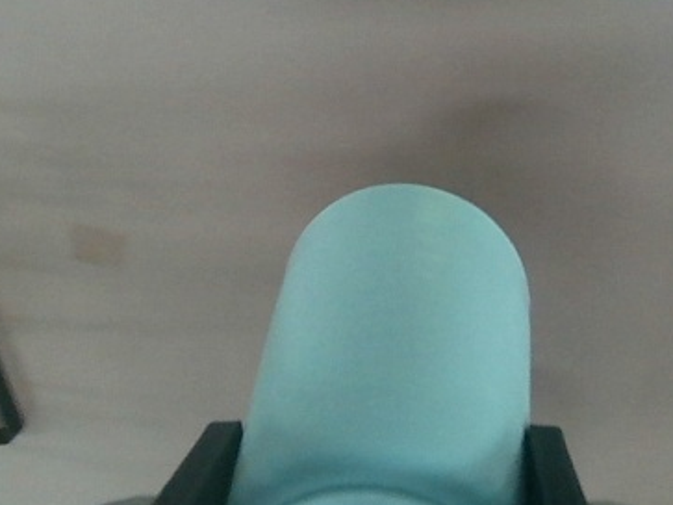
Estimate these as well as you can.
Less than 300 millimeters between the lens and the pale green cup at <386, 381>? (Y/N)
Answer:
Y
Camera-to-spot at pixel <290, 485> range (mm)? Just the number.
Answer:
132
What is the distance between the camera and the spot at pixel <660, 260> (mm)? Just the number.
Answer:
351
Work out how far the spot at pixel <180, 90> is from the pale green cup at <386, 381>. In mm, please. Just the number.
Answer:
252
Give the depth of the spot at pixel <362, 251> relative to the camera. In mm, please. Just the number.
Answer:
177
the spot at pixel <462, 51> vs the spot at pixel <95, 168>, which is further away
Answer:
spot at pixel <95, 168>
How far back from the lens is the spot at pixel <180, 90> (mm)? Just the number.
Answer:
355
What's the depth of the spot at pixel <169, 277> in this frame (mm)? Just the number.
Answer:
409
